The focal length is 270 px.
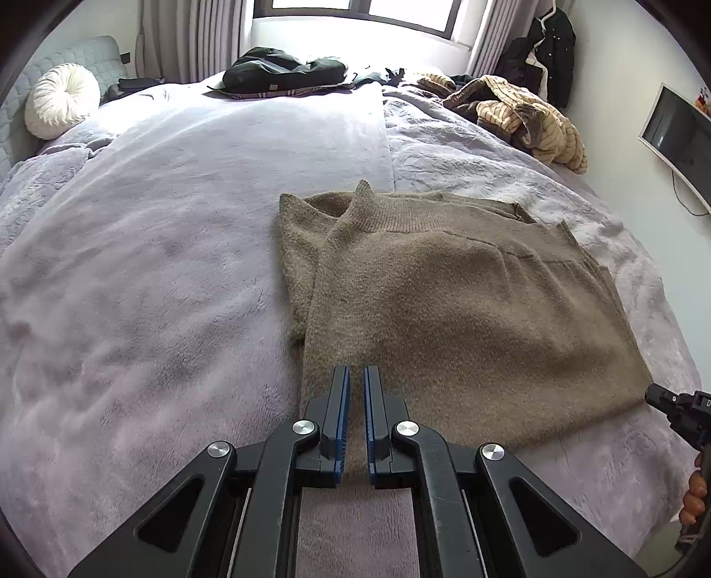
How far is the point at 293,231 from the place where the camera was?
0.717 ft

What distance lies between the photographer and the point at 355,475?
0.13 metres

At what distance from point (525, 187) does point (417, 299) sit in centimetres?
35.2

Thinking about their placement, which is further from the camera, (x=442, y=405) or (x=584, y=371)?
(x=584, y=371)

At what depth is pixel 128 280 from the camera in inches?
6.36

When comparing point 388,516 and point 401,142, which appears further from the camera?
point 401,142

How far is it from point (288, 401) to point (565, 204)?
548 millimetres

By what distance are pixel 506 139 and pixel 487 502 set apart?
0.78m

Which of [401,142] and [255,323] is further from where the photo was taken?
[401,142]

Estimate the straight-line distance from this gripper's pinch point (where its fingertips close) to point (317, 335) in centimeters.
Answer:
4.2

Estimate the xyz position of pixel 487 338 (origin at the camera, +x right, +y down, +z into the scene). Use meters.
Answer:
(0.099, 0.027, 0.192)

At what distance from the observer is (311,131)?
1.186 feet

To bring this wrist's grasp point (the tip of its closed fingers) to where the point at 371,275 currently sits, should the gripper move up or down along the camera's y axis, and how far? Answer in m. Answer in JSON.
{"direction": "up", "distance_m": 0.056}

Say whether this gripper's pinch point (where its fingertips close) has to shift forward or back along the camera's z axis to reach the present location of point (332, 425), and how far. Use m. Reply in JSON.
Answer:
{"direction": "back", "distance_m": 0.052}

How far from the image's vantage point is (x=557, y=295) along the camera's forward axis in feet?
0.79

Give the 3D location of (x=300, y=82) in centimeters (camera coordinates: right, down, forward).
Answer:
(-13.9, -52.8, 48.7)

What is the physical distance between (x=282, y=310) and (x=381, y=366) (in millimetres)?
77

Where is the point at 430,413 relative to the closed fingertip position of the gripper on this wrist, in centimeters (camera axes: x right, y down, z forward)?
(4.4, 3.3, 2.3)

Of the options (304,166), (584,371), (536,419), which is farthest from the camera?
(304,166)

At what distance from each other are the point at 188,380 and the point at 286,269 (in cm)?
10.4

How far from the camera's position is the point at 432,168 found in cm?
35.5

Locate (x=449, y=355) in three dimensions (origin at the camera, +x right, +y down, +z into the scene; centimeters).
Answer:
(6.4, 3.7, 18.0)

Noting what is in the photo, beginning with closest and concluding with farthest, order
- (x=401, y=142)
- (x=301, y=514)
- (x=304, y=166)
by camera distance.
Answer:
1. (x=301, y=514)
2. (x=304, y=166)
3. (x=401, y=142)

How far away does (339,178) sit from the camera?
30.2 centimetres

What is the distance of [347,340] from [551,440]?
6.76 inches

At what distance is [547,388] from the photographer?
17.7 centimetres

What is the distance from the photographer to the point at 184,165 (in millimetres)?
251
